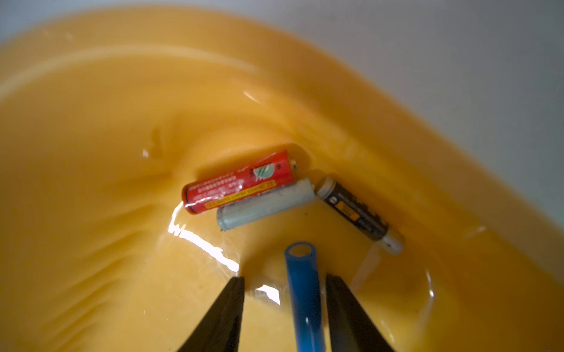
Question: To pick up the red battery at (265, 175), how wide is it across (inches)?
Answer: 0.4 inches

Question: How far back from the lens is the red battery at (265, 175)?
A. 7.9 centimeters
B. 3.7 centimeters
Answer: A

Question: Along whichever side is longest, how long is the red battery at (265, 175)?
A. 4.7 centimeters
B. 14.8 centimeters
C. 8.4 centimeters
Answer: A

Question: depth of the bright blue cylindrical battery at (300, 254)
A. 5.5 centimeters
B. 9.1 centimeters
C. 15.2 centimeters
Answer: B

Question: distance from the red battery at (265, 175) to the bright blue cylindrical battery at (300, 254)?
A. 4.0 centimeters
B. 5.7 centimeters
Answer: A

